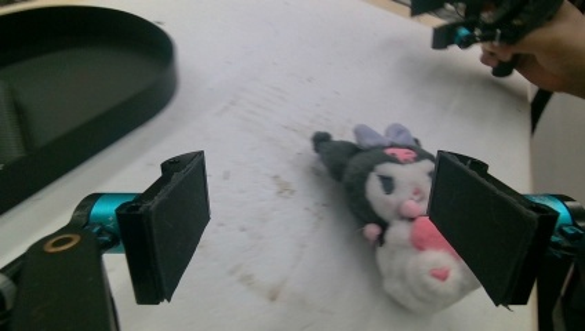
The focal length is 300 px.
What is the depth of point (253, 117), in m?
0.263
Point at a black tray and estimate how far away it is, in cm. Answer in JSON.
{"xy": [88, 75], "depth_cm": 26.0}
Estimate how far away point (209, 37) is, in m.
0.338
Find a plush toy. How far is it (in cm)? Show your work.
Position in the image: (382, 167)
Edges: (360, 126), (449, 304)
Span in the image = sqrt((449 - 360)^2 + (304 - 126)^2) = 199 px
Physical span: about 11.7 cm
Distance from the camera = focal length * physical span / span in the image = 300 * 11.7 / 199 = 17.6 cm
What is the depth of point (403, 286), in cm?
15.5
